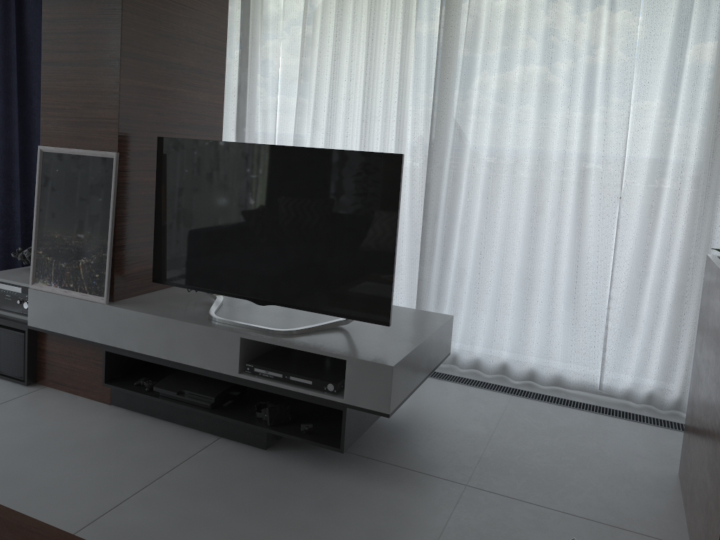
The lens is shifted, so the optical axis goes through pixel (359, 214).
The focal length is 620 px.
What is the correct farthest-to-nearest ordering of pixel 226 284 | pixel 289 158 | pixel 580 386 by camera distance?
pixel 580 386 → pixel 226 284 → pixel 289 158

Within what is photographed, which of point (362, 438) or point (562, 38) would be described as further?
point (562, 38)

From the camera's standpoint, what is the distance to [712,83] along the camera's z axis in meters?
3.19

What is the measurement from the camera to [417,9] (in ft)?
12.3

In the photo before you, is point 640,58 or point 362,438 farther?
point 640,58

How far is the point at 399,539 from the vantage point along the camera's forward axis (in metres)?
2.09

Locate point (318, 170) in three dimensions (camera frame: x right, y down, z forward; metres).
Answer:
(-0.18, -0.19, 2.61)

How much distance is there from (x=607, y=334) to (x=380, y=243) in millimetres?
1688

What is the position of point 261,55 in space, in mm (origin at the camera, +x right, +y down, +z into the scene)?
(-665, -1075, 4209)

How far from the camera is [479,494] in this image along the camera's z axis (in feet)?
7.91

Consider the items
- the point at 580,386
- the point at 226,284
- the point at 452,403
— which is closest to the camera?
the point at 226,284

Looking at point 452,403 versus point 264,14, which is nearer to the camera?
point 452,403

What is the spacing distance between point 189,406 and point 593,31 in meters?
2.77

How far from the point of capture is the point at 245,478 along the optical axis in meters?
2.41

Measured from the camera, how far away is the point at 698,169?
3.24 metres

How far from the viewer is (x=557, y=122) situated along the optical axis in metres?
3.52

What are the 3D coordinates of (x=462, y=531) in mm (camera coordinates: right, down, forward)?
(357, 1104, 2166)

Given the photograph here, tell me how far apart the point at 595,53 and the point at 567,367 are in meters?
1.76

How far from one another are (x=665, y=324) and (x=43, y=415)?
3153 mm

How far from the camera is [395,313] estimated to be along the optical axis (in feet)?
10.1

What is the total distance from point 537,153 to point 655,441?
5.19 ft

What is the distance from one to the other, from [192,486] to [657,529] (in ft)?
5.63

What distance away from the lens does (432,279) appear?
3846 mm
